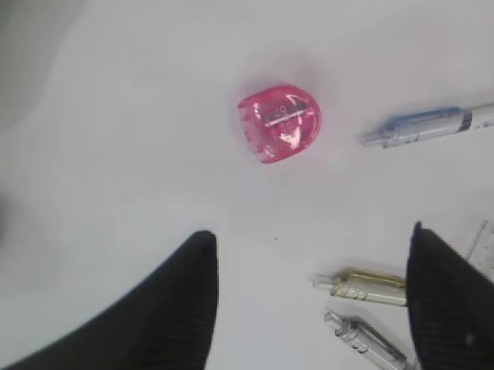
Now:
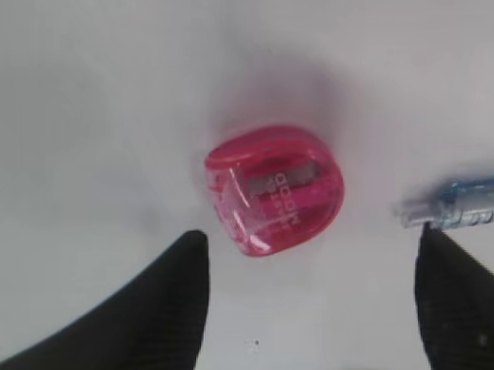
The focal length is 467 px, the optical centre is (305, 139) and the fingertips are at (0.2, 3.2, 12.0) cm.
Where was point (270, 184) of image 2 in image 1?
[276, 112]
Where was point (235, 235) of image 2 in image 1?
[255, 149]
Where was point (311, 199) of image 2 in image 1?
[301, 122]
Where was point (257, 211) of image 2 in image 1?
[268, 132]
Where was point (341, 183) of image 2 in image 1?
[319, 113]
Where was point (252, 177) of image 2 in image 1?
[265, 110]
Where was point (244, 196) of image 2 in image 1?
[260, 123]
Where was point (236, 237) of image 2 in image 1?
[255, 150]
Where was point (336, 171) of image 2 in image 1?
[316, 106]
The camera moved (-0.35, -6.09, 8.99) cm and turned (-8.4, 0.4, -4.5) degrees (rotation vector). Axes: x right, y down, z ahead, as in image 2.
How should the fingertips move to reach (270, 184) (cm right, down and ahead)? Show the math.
In image 1: (276, 112)
Lens distortion: small
Corrected for the turn = (276, 112) rotated by (8.4, -0.4, 4.5) degrees = (277, 40)
Shift in y = 40 - 184 = -144 px
Pixels from centre = 40 - 139 = -99 px
Depth = (focal length × move down - pixels from centre × move ahead) / shift = (467 × (-6.09) - (-99) × 8.99) / (-144) = (-2844.03 - (-890.01)) / (-144) = -1954.02 / (-144) = 13.6 cm
Right of the camera = (x - centre x) × depth / focal length = (270 - 305) × 13.6 / 467 = -1.0 cm
Down from the camera = (y - centre y) × depth / focal length = (184 - 139) × 13.6 / 467 = 1.3 cm
From the fingertips = (right, down, depth) - fingertips = (-1.0, 1.3, 13.6) - (0.2, 3.2, 12.0) = (-1.2, -1.9, 1.6) cm
Would the fingertips close on that exact spot? no
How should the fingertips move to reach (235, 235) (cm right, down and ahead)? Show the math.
In image 1: (255, 149)
Lens distortion: small
Corrected for the turn = (255, 149) rotated by (8.4, -0.4, 4.5) degrees = (253, 76)
Shift in y = 76 - 235 = -159 px
Pixels from centre = 76 - 139 = -63 px
Depth = (focal length × move down - pixels from centre × move ahead) / shift = (467 × (-6.09) - (-63) × 8.99) / (-159) = (-2844.03 - (-566.37)) / (-159) = -2277.66 / (-159) = 14.3 cm
Right of the camera = (x - centre x) × depth / focal length = (235 - 305) × 14.3 / 467 = -2.1 cm
Down from the camera = (y - centre y) × depth / focal length = (235 - 139) × 14.3 / 467 = 2.9 cm
From the fingertips = (right, down, depth) - fingertips = (-2.1, 2.9, 14.3) - (0.2, 3.2, 12.0) = (-2.3, -0.3, 2.3) cm
Would the fingertips close on that exact spot? no
